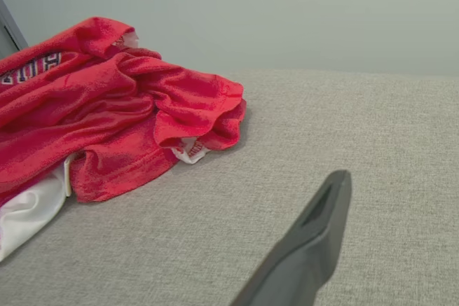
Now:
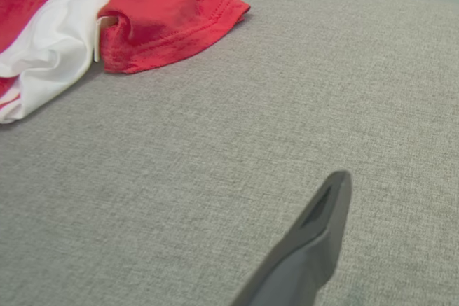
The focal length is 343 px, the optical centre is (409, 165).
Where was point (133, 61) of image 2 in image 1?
[104, 189]
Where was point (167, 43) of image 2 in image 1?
[135, 168]
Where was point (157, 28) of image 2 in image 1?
[123, 156]
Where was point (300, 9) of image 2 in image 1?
[263, 108]
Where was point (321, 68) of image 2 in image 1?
[283, 171]
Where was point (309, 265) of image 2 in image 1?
on the gripper
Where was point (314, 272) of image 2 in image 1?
on the gripper
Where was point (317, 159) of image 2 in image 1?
hidden
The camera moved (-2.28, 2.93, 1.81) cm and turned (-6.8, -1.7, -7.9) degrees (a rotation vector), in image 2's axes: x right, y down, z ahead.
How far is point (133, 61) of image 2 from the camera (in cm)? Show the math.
In image 1: (104, 189)
Lens distortion: too large to triangulate
Estimated depth ≈ 22.2 cm
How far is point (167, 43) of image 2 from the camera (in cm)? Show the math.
In image 1: (135, 168)
Lens distortion: too large to triangulate
Estimated depth ≈ 22.8 cm
